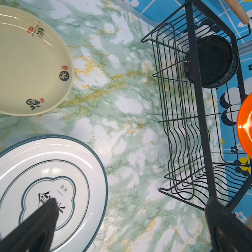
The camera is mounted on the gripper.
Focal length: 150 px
**Depth to the cream plate near (3, 58), please. I need it in meters.**
0.227 m.

**For alignment with the cream plate near (3, 58), what lateral step should the arm take? I need it in meters.**
Left: 0.188 m.

**How much higher or lower than the tool line is the cream plate near (3, 58), as seen by the wrist camera? I need it in meters.**
Up: 0.063 m.

